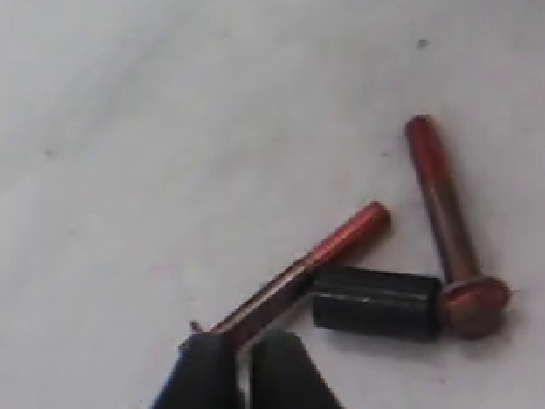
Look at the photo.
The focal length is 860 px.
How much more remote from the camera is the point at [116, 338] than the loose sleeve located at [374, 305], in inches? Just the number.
1.5
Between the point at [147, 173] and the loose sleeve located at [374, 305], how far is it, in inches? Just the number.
4.1
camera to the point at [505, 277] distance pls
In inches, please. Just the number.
9.4
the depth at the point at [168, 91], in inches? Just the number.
12.4
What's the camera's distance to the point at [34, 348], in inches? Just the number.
11.1
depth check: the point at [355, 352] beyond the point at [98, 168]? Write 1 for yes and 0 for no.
0
